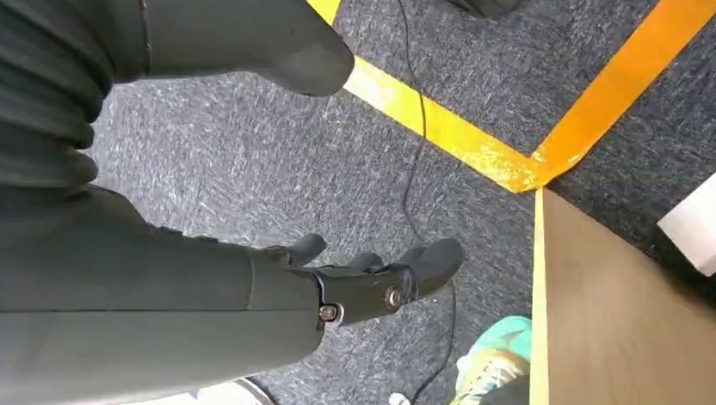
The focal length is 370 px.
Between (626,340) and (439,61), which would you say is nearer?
(626,340)

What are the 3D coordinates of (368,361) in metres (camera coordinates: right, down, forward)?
(0.026, 0.382, 0.886)

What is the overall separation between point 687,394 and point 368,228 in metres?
0.553

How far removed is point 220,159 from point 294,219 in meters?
0.231

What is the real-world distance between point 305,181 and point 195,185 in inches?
12.90

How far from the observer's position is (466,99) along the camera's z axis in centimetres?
61.8

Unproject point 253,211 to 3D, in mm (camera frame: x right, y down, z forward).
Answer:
(-248, 23, 887)

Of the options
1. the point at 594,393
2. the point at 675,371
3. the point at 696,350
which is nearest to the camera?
the point at 594,393

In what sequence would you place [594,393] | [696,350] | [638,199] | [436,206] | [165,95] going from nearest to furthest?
[594,393] → [696,350] → [638,199] → [436,206] → [165,95]

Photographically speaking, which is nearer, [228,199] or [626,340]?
[626,340]

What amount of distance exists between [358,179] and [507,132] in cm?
28.9

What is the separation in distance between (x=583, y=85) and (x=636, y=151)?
0.414 ft

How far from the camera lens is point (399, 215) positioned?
2.405 feet

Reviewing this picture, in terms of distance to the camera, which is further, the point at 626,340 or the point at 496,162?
the point at 496,162

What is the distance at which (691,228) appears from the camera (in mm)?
481

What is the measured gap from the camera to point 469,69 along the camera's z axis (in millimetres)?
602

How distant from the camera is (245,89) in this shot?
79.4cm

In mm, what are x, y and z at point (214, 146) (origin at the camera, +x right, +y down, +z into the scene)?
(-336, -131, 875)

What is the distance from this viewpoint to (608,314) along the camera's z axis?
32.5cm

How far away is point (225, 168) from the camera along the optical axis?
88.1 cm

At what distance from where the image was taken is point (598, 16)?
514mm

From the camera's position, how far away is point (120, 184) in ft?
3.496

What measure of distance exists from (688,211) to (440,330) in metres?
0.469
